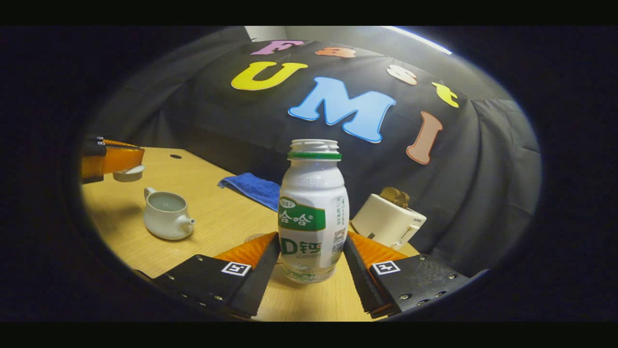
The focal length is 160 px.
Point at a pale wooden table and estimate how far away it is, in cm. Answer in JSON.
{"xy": [212, 217], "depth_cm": 22.7}
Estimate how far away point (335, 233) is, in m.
0.11
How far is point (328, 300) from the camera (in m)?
0.14
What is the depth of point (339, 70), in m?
0.46
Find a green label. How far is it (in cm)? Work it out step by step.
Location: (313, 217)
Endpoints: (278, 211), (325, 218)
Span in pixels = √((325 - 278)² + (218 - 211)²) = 48 px
Real span ≈ 3.4 cm
Distance = focal length × real span / span in pixels = 160 × 3.4 / 48 = 11.3 cm
